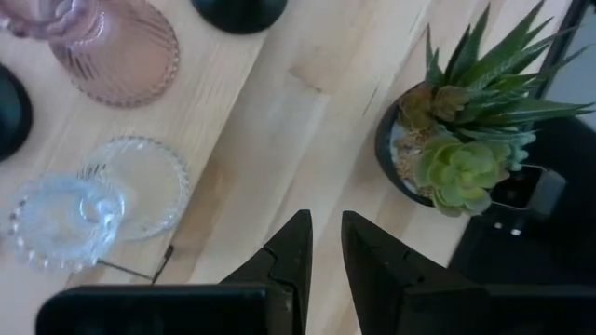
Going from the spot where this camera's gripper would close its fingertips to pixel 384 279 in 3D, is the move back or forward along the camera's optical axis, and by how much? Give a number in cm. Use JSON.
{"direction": "back", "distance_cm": 4.3}

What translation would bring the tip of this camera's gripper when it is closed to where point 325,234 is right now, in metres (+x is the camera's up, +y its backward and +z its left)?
(-0.046, -0.196, -0.015)

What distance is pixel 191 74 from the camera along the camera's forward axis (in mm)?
228

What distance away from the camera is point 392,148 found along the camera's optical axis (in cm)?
24.1

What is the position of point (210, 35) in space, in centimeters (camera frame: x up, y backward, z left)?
(10.2, -22.7, 6.8)

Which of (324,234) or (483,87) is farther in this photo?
(324,234)

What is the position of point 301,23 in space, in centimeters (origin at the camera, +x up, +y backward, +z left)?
(13.6, -28.0, -0.1)

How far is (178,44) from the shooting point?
0.225m

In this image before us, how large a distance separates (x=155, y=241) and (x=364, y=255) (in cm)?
20.3

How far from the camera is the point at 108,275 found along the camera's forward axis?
0.842ft

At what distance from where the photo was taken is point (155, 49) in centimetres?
22.2

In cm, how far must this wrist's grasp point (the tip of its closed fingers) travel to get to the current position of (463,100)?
16.4

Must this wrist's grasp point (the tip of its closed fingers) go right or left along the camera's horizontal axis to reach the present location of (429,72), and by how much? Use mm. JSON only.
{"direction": "right", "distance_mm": 87}

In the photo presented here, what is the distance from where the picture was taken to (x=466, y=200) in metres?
0.241

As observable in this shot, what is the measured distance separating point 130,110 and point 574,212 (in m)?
0.501

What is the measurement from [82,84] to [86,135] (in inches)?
1.44

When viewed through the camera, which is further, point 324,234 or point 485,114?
point 324,234

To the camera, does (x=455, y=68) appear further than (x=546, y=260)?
No

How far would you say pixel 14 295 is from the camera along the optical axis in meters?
0.249

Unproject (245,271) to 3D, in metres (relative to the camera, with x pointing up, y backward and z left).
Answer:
(-0.021, -0.063, 0.012)

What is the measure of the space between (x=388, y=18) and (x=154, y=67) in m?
0.226

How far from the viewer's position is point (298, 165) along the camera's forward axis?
29.2 cm

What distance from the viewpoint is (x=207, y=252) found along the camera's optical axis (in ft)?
0.918

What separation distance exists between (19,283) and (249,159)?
0.216m

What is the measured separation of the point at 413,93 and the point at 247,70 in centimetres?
12.9
